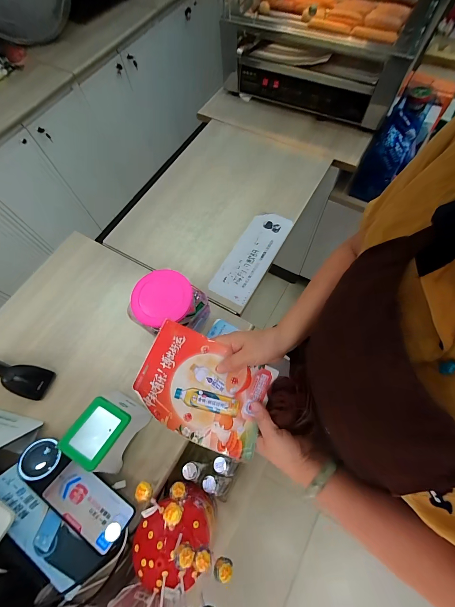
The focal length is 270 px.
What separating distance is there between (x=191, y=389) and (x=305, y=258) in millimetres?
1084

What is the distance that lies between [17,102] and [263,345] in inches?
62.03

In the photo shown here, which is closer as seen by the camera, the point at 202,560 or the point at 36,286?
the point at 202,560

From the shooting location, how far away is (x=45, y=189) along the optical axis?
4.633 ft

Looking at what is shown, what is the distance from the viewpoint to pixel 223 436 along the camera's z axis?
0.415 metres

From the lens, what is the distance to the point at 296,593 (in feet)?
4.660

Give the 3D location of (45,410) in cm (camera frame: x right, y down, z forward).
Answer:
(-40.3, 23.7, 59.9)

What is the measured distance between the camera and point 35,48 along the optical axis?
1244mm

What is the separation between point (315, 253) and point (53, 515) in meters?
1.282

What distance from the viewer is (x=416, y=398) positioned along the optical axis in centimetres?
22.3

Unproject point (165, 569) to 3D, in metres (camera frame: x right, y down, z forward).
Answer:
(-0.093, 0.400, 0.408)

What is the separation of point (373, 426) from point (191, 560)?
30.8cm

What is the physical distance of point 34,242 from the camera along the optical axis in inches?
51.82

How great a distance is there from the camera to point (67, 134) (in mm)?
1333

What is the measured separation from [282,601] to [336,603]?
315mm

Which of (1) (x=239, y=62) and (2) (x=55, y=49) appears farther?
(2) (x=55, y=49)

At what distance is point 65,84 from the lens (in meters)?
1.199

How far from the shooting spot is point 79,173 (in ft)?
4.933

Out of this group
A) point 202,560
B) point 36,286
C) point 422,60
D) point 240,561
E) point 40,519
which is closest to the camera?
point 202,560

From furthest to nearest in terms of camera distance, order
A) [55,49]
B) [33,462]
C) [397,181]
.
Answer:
[55,49], [33,462], [397,181]

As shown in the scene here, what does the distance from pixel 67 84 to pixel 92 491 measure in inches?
61.65

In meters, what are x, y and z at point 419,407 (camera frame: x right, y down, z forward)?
(0.157, 0.085, 0.221)

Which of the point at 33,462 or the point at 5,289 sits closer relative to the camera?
the point at 33,462
